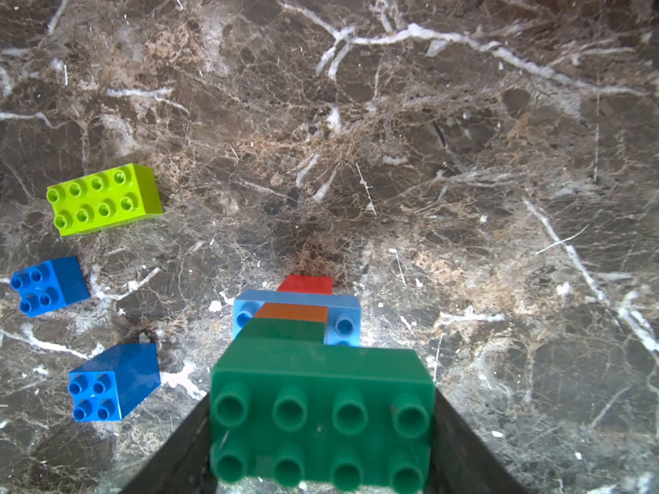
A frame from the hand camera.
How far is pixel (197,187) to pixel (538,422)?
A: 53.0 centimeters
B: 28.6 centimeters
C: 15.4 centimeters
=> B
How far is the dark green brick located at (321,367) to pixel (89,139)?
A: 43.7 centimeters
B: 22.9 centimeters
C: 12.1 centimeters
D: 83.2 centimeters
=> B
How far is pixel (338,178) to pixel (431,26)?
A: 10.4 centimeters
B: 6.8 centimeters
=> A
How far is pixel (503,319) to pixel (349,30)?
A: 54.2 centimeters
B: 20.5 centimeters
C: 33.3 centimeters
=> B
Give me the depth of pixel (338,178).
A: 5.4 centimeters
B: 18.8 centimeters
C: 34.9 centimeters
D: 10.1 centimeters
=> B
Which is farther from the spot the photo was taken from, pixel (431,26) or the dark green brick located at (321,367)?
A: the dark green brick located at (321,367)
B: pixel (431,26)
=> B
